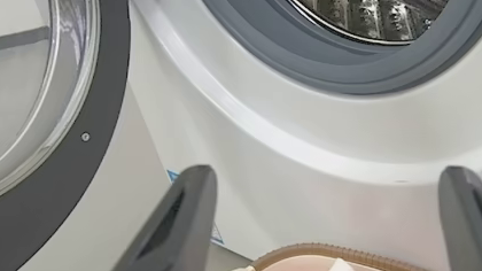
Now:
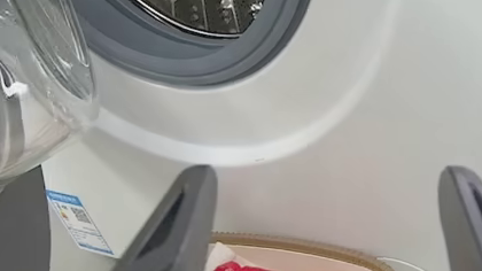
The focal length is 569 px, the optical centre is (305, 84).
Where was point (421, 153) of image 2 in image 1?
out of view
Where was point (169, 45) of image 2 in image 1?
[317, 46]
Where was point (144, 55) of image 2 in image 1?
[290, 53]
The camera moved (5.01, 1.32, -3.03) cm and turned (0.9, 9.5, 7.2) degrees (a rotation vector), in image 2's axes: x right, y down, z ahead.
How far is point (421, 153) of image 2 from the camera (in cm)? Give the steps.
In image 1: out of view, so can't triangulate
Estimated depth ≈ 41.5 cm
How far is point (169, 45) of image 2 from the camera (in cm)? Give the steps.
In image 1: (317, 46)
Lens distortion: small
With the camera's turn undone = (317, 46) rotated by (-0.9, -9.5, -7.2) degrees = (218, 59)
Disparity in x = 218 - 169 = 49 px
Pixels from centre = 218 - 305 = -87 px
Depth = (focal length · move right - pixels from centre · move ahead) / disparity = (569 · 5.01 - (-87) · (-3.03)) / 49 = (2850.69 - 263.61) / 49 = 2587.08 / 49 = 52.8 cm
